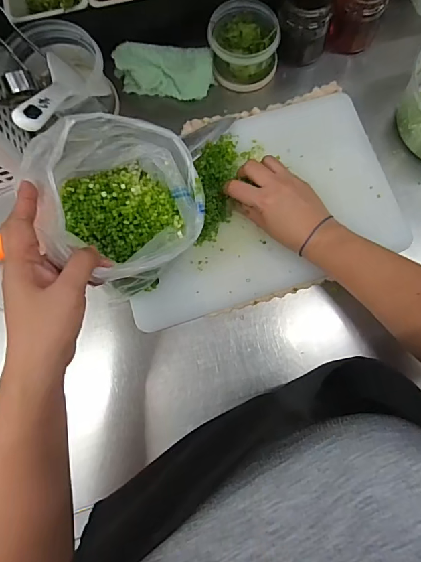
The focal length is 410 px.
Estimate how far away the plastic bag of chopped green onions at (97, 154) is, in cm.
38.2
